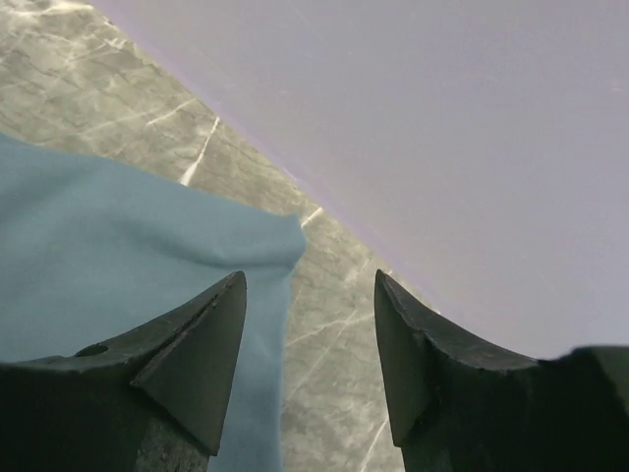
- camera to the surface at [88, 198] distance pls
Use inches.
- 7.0 in
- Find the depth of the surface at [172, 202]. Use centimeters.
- 20.5 cm
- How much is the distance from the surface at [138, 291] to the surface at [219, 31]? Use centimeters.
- 13.8 cm
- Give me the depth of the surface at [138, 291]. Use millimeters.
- 184 mm
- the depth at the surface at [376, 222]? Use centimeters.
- 28.2 cm
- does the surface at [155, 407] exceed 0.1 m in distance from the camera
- No
